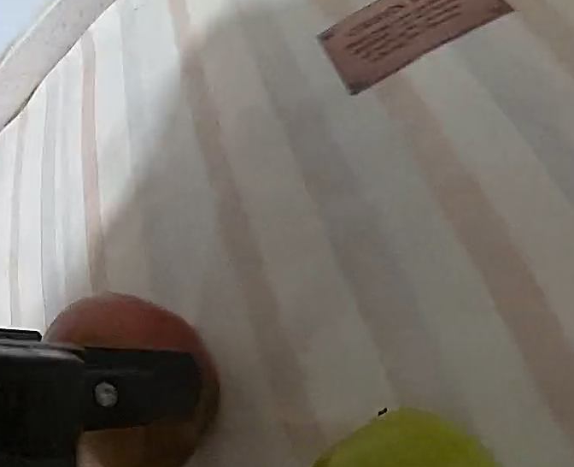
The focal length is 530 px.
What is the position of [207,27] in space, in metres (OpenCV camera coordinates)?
(-0.049, -0.118, 0.286)

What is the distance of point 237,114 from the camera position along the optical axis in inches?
9.36

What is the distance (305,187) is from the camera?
19.9 centimetres

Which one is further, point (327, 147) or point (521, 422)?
point (327, 147)

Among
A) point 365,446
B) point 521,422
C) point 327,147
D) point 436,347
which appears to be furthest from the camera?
point 327,147

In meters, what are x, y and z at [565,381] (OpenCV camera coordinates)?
(0.075, 0.038, 0.124)

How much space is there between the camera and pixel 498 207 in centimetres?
15.5

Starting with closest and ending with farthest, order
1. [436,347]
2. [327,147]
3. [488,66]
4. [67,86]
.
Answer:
[436,347], [488,66], [327,147], [67,86]

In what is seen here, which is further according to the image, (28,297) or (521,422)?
(28,297)

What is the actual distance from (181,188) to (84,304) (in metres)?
0.091

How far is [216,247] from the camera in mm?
212

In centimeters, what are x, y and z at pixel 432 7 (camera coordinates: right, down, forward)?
(5.5, -9.8, 20.5)

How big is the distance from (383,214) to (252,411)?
80 mm

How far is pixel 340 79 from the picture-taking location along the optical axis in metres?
0.212

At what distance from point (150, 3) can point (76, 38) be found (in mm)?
87

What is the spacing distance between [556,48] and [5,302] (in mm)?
326

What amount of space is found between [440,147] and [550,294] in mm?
64

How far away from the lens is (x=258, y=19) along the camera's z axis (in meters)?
0.263

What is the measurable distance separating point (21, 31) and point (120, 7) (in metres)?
0.091

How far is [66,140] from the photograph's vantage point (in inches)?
12.98

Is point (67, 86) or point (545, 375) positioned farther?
point (67, 86)

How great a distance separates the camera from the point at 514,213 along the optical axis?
15.1 cm

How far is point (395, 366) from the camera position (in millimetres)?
153
